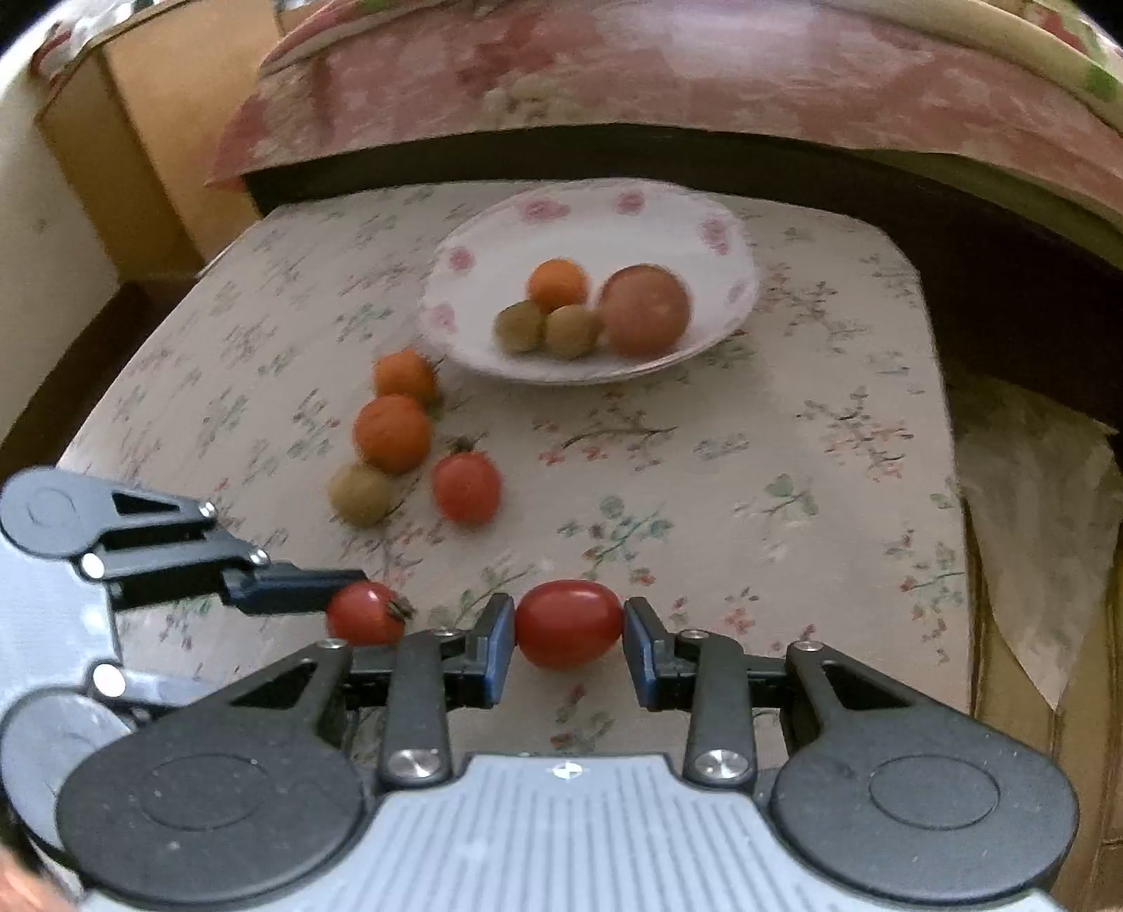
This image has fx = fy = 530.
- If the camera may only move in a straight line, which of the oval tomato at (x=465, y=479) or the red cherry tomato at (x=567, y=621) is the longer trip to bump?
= the oval tomato
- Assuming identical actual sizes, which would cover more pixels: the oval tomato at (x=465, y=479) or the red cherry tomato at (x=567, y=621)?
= the red cherry tomato
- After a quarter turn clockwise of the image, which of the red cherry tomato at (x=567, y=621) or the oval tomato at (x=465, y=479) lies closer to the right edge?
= the oval tomato
